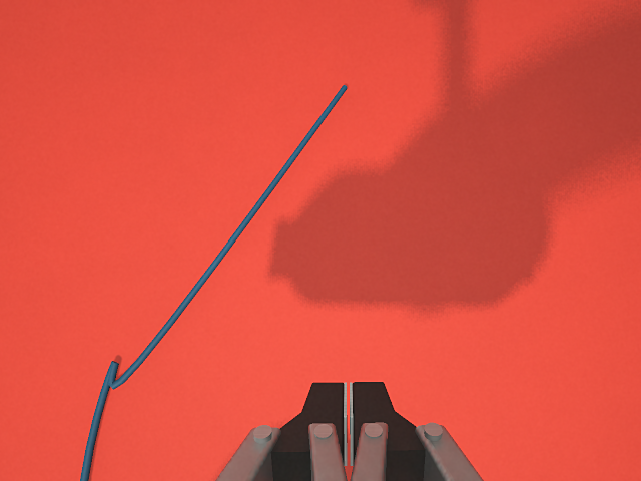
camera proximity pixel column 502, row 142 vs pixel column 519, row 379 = pixel column 519, row 379
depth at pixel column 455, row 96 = 23 centimetres
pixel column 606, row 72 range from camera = 22 centimetres
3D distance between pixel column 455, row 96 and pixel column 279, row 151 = 10 centimetres
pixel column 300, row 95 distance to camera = 23 centimetres
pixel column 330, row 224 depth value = 20 centimetres
